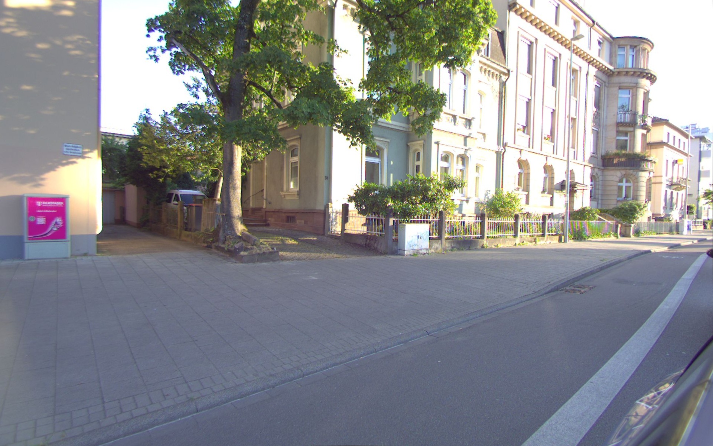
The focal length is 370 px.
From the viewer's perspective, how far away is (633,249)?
15.8 metres

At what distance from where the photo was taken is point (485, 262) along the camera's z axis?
419 inches

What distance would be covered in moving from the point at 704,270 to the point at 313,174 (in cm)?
1301

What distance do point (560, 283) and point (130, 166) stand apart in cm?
1952

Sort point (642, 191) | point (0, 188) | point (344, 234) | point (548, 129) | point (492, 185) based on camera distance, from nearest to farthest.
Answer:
point (0, 188) < point (344, 234) < point (492, 185) < point (548, 129) < point (642, 191)

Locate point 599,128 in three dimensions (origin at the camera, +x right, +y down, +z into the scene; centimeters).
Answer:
(2086, -730, 3109)

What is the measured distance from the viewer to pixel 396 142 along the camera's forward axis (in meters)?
16.6

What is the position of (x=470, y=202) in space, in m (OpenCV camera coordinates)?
(5.78, -0.76, 18.00)

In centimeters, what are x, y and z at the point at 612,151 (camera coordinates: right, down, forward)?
(2229, -555, 3155)

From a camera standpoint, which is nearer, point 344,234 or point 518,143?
point 344,234

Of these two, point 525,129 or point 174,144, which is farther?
point 525,129

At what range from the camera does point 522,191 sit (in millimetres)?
23636

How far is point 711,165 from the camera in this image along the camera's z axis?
60.9m

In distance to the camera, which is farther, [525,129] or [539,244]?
[525,129]

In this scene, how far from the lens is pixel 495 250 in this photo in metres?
13.5

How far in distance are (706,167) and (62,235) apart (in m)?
78.3

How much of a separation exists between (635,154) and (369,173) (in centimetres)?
2715

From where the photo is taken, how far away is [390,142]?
1637cm

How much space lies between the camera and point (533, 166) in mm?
24217

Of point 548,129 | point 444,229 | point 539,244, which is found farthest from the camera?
point 548,129

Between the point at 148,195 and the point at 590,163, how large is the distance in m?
31.9

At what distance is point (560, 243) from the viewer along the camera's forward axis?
16858mm

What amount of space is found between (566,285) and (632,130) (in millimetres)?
31947
